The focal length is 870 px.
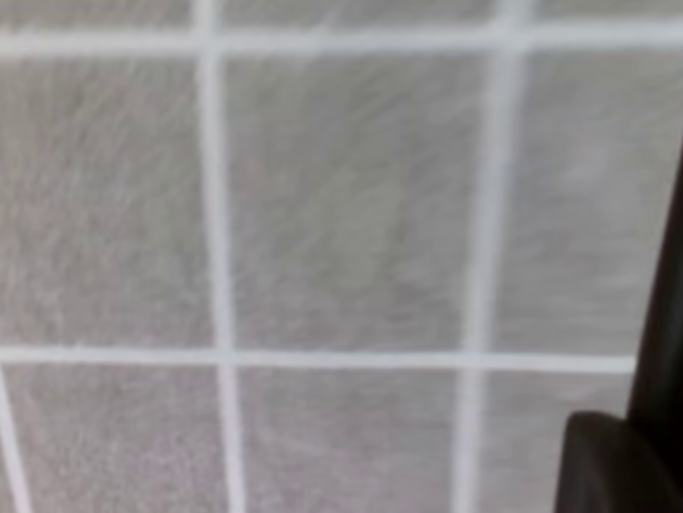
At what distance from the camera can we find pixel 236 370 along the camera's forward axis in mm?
169

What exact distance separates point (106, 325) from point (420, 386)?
0.203 feet

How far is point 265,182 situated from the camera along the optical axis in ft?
0.496

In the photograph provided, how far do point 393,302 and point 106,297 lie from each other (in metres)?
0.054

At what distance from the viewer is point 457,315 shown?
0.162 metres

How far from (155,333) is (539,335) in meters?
0.073

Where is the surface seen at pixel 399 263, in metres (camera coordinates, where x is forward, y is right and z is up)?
(0.158, 0.010, -0.001)

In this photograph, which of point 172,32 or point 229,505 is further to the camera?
point 229,505

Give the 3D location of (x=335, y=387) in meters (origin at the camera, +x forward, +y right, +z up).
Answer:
(0.170, -0.001, -0.026)

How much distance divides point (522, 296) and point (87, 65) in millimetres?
86

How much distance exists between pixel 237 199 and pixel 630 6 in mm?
71

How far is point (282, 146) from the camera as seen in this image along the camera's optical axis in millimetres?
148

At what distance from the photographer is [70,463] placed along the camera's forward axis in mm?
182

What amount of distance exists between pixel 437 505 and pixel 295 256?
0.211 ft

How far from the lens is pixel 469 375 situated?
16.8 centimetres

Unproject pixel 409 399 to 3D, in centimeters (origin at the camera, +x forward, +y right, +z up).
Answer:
(17.1, 1.3, -2.8)

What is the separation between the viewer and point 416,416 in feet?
0.567

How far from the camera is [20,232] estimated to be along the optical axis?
157 millimetres

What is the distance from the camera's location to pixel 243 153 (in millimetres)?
149
